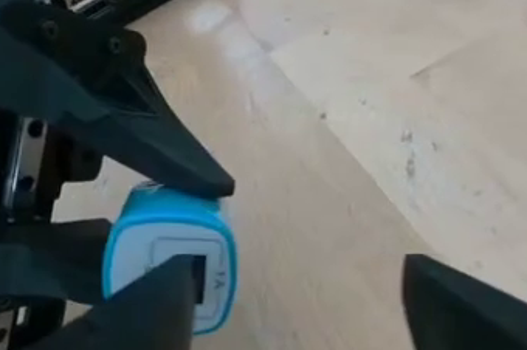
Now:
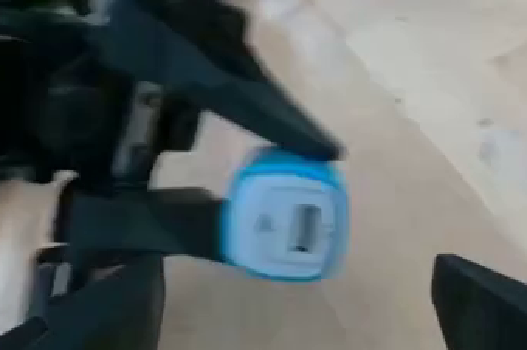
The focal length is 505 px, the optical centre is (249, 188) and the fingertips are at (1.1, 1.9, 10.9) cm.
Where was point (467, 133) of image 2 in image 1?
[389, 149]
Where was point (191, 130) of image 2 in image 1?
[94, 159]
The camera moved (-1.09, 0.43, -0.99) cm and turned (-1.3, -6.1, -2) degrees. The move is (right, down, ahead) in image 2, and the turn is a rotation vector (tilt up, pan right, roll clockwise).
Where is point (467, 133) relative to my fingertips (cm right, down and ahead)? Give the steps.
Match in image 1: (389, 149)
Lens distortion: small
Corrected for the turn = (389, 149) rotated by (1.3, 6.1, 2) degrees = (451, 142)
Shift in x = 451 - 467 = -16 px
Pixels from centre = 451 - 249 = 202 px
Depth = (focal length * move right - pixels from centre * move ahead) / shift = (505 * (-1.09) - 202 * (-0.99)) / (-16) = (-550.45 - (-199.98)) / (-16) = -350.47 / (-16) = 21.9 cm
Right of the camera = (x - centre x) * depth / focal length = (467 - 249) * 21.9 / 505 = 9.5 cm
Down from the camera = (y - centre y) * depth / focal length = (133 - 188) * 21.9 / 505 = -2.4 cm
Offset = (right, down, depth) - fingertips = (9.5, -2.4, 21.9) - (1.1, 1.9, 10.9) = (8.4, -4.3, 11.0) cm
Is that point where the fingertips would close? no
